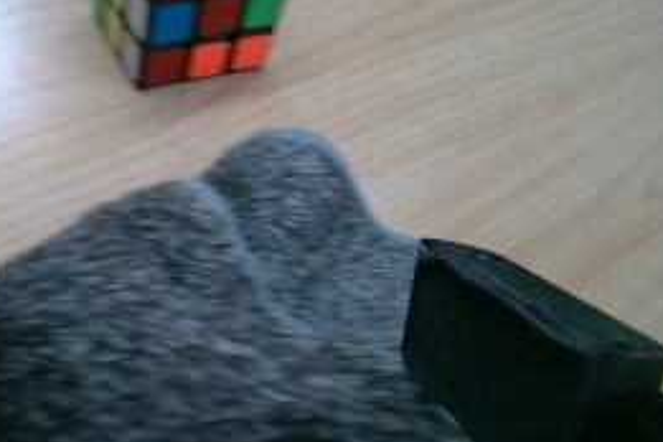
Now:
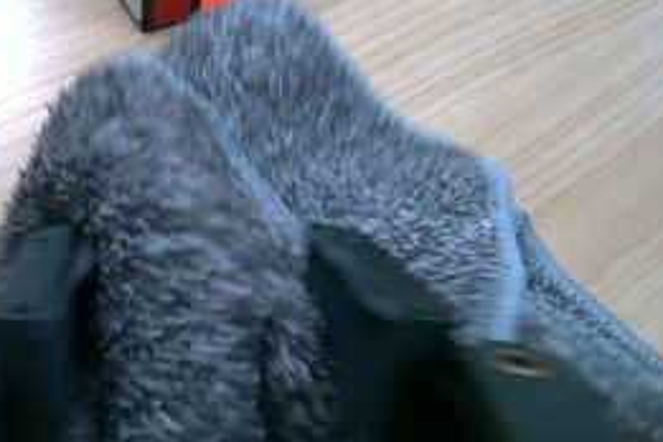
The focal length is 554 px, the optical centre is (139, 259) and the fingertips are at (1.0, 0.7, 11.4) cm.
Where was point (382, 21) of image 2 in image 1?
[352, 95]
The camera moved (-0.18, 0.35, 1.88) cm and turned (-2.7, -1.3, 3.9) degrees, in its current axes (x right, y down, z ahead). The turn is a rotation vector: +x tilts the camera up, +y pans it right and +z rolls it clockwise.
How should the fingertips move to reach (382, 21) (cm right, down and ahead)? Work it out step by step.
Same point in image 1: (352, 95)
Lens distortion: small
Corrected for the turn = (352, 95) rotated by (2.7, 1.3, -3.9) degrees = (357, 50)
Shift in y = 50 - 21 = 29 px
Pixels from centre = 50 - 259 = -209 px
Depth = (focal length · move down - pixels from centre · move ahead) / shift = (554 · 0.35 - (-209) · 1.88) / 29 = (193.9 - (-392.92)) / 29 = 586.82 / 29 = 20.2 cm
Right of the camera ≈ 9.0 cm
Down from the camera ≈ -8.8 cm
From the fingertips = (right, down, depth) - fingertips = (9.0, -8.8, 20.2) - (1.0, 0.7, 11.4) = (8.0, -9.5, 8.8) cm
Would the fingertips close on that exact spot? no
